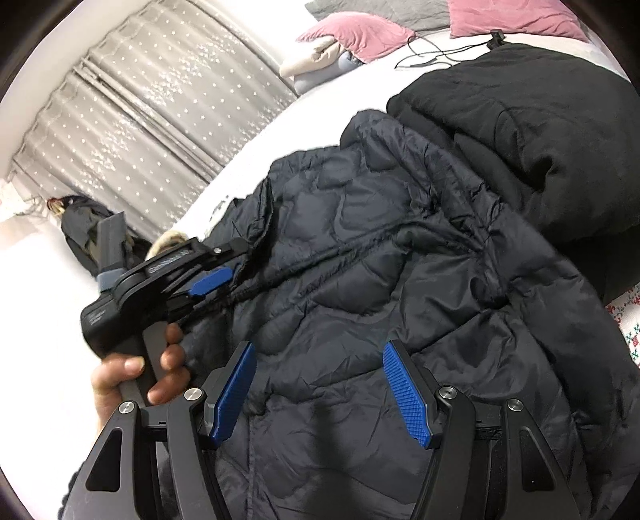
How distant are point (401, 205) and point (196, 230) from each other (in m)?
0.778

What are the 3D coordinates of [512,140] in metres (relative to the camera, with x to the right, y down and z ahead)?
(0.118, -0.085, 0.100)

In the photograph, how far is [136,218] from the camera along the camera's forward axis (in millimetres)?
1677

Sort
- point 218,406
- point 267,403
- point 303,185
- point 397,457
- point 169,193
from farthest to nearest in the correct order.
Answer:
point 169,193
point 303,185
point 267,403
point 397,457
point 218,406

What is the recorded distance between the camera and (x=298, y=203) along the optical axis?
0.285 metres

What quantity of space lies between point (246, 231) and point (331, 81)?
1235 mm

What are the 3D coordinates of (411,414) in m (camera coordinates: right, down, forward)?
(0.032, 0.048, 0.073)

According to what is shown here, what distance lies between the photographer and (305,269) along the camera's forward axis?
0.763 feet

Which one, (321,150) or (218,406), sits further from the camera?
(321,150)

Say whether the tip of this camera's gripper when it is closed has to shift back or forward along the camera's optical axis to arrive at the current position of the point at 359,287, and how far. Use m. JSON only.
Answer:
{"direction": "forward", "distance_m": 0.036}

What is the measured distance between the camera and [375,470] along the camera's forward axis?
0.093 m

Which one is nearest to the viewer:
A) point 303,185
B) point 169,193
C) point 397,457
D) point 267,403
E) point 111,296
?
point 397,457

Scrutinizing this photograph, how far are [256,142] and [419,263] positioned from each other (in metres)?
1.171

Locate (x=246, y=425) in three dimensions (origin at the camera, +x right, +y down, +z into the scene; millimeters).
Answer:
(-66, 131, 183)

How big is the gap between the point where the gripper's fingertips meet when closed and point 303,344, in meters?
0.057

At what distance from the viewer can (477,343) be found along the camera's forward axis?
0.314 ft

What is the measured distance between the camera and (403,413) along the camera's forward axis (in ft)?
0.265

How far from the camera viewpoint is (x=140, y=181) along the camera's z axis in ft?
5.193

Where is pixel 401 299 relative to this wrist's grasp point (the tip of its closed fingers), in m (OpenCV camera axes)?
(0.048, -0.023, 0.017)

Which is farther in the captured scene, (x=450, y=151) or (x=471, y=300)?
(x=450, y=151)

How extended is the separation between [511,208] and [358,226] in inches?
5.24

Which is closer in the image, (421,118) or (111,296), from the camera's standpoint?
(111,296)

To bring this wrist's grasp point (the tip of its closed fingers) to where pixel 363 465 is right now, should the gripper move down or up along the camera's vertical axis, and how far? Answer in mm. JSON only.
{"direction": "down", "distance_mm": 61}

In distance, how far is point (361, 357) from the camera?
14.4 cm

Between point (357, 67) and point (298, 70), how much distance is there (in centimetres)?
40.6

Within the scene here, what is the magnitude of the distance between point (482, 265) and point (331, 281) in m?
0.110

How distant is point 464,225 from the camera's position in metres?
0.131
